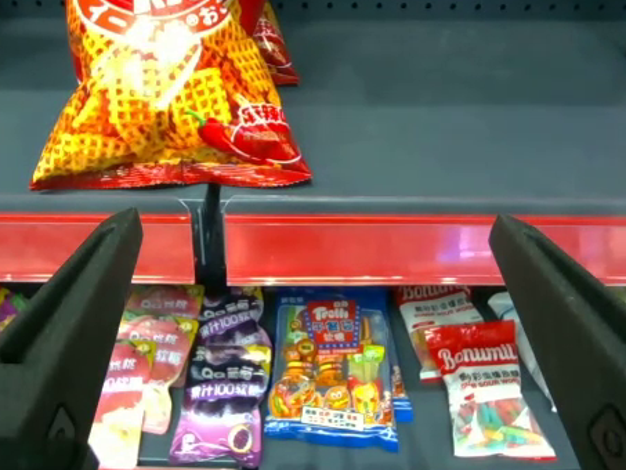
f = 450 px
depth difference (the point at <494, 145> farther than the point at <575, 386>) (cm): 21
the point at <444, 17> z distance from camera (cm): 45
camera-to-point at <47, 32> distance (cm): 38
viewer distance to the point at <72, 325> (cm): 8
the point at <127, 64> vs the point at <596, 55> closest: point at <127, 64>
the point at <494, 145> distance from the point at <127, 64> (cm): 23
